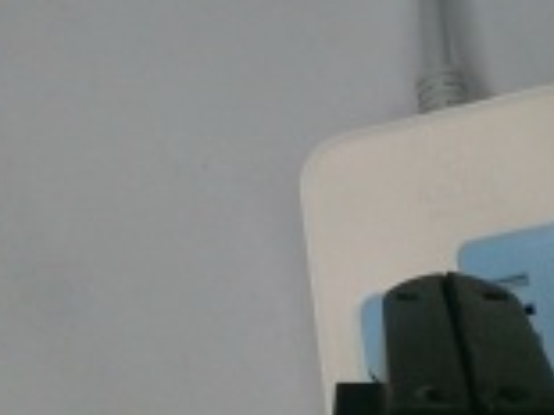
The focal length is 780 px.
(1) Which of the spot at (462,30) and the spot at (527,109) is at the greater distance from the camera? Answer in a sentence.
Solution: As for the spot at (462,30) and the spot at (527,109), the farther away is the spot at (462,30).
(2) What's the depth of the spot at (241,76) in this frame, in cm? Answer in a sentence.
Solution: The distance between the lens and the spot at (241,76) is 23 centimeters.
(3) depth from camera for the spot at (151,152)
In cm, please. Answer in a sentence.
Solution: The camera depth at the spot at (151,152) is 23 centimeters.
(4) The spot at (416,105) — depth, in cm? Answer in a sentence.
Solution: The depth of the spot at (416,105) is 21 centimeters.
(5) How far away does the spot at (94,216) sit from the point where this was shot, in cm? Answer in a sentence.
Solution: From the viewpoint of this photo, the spot at (94,216) is 23 centimeters away.
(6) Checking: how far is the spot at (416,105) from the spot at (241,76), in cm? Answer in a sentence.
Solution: The Euclidean distance from the spot at (416,105) to the spot at (241,76) measures 5 centimeters.
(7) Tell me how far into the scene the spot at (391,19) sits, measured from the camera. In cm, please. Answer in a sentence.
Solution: The spot at (391,19) is at a depth of 22 centimeters.
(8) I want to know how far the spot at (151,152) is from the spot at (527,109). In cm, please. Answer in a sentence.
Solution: The estimated distance from the spot at (527,109) to the spot at (151,152) is 11 centimeters.
